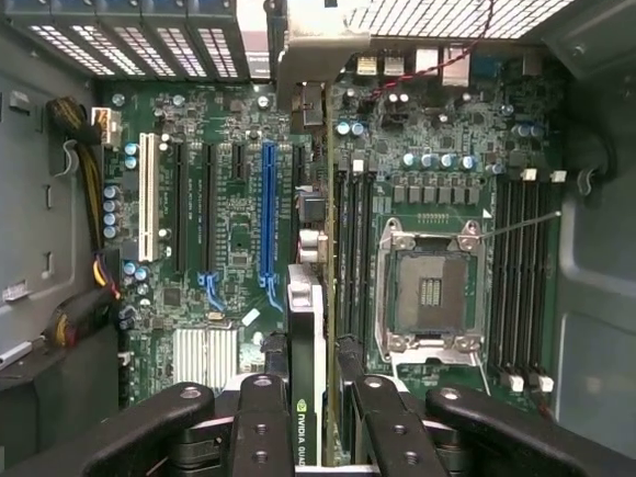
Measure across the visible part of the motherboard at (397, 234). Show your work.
Real span ≈ 31.9 cm
Opposite edges: (104, 234), (557, 234)
Span in pixels = 557 − 104 = 453 px
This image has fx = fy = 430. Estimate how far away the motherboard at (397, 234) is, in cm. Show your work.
Distance from the camera = focal length × real span / span in pixels = 430 × 31.9 / 453 = 30.3 cm
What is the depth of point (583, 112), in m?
0.285
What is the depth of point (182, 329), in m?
0.301
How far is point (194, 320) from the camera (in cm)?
30.6
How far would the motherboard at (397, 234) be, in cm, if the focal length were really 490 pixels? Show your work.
Distance from the camera = focal length × real span / span in pixels = 490 × 31.9 / 453 = 34.5 cm
